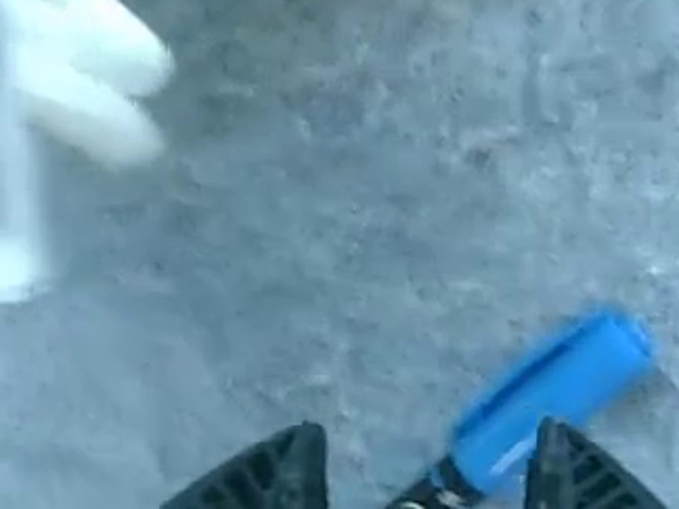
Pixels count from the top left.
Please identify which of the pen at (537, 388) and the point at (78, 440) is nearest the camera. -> the pen at (537, 388)
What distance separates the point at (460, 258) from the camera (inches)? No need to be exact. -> 7 inches
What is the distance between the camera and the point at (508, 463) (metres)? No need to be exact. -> 0.16 metres
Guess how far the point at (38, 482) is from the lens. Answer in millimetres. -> 215 millimetres
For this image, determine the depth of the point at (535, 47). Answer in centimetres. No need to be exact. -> 17 centimetres
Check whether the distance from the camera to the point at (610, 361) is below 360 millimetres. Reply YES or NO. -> YES
